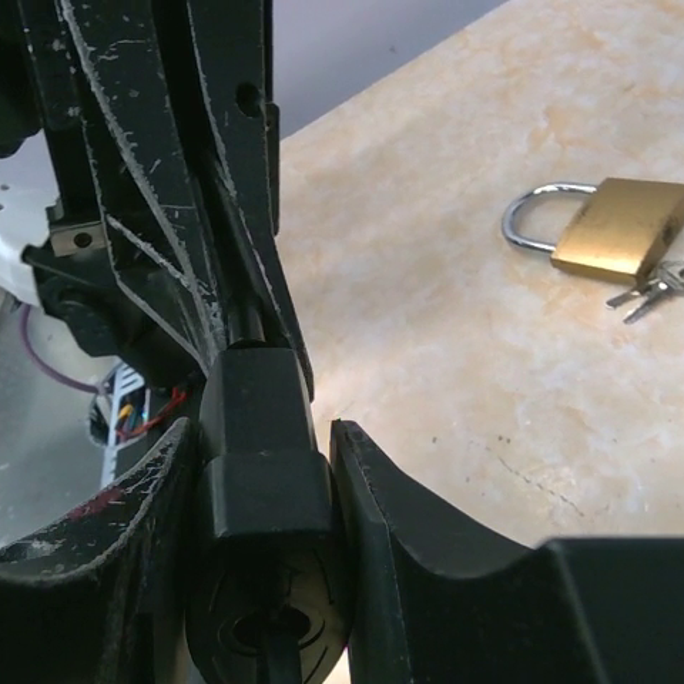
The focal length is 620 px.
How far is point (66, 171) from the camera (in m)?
0.191
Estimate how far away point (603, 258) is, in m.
0.329
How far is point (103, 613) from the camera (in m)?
0.060
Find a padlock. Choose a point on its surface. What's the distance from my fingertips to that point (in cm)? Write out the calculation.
Where the fingertips would meet: at (275, 431), depth ≈ 14.9 cm
Padlock: at (617, 238), depth ≈ 33.1 cm
Forward = object depth - fingertip depth = 33.1 - 14.9 = 18.2 cm
Right of the fingertips ≈ 18.0 cm
Down from the fingertips ≈ -7.9 cm
Total distance = √(forward² + right² + down²) = √(18.2² + 18.0² + (-7.9)²) = 26.8 cm
